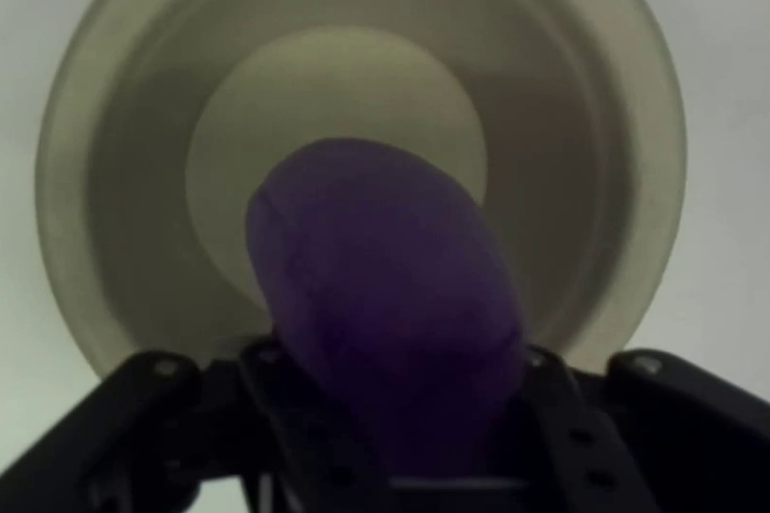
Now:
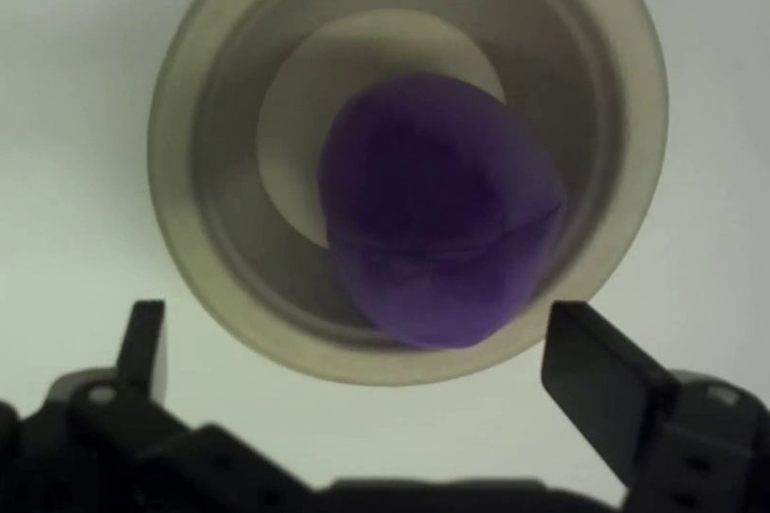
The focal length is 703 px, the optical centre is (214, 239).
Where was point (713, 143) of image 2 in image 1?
[740, 184]
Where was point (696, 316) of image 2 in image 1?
hidden
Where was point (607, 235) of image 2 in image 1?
[615, 307]
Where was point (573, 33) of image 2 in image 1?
[563, 53]
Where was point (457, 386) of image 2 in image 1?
hidden
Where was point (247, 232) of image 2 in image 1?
[167, 304]
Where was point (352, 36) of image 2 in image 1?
[292, 62]
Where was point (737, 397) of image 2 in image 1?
on the gripper
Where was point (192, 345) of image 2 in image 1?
hidden
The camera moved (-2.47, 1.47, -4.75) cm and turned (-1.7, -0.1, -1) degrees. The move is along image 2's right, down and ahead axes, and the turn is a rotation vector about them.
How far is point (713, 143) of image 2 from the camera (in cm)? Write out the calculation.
Same point in image 1: (740, 184)
Lens distortion: small
With the camera's turn undone = (740, 184) rotated by (1.7, 0.1, 1) degrees = (744, 172)
Disparity in x = 744 - 713 = 31 px
Pixels from centre = 744 - 214 = 530 px
Depth = (focal length × move right - pixels from centre × move ahead) / disparity = (703 × (-2.47) - 530 × (-4.75)) / 31 = (-1736.41 - (-2517.5)) / 31 = 781.09 / 31 = 25.2 cm
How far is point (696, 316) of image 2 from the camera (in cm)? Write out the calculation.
Same point in image 1: hidden, so can't triangulate
Depth ≈ 27.2 cm
